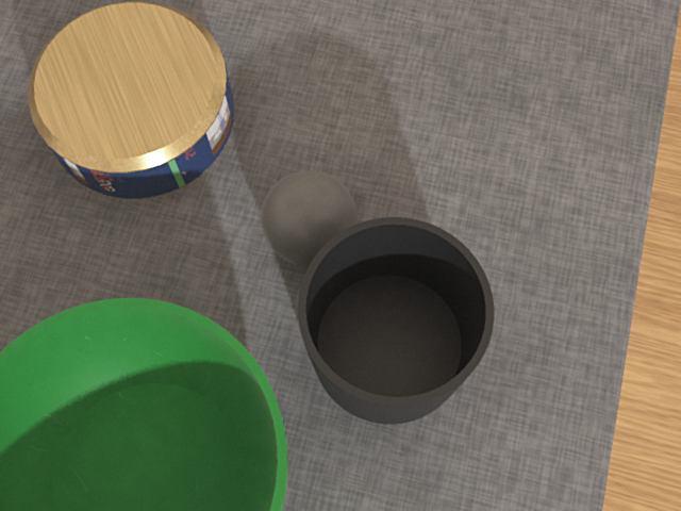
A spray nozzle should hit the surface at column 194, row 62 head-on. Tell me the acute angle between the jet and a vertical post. 0°.
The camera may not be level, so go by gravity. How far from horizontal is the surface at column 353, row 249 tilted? 88°.
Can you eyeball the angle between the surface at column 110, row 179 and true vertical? 0°.
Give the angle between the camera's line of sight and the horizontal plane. 70°.
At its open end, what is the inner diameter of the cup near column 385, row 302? 63 mm.
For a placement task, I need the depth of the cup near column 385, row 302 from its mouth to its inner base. 50 mm.
